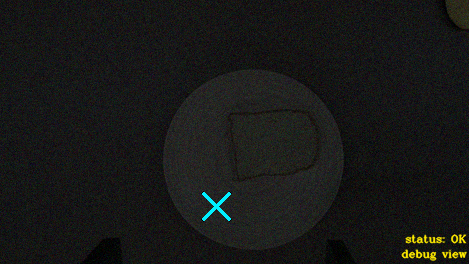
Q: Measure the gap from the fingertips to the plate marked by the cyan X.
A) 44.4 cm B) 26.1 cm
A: A
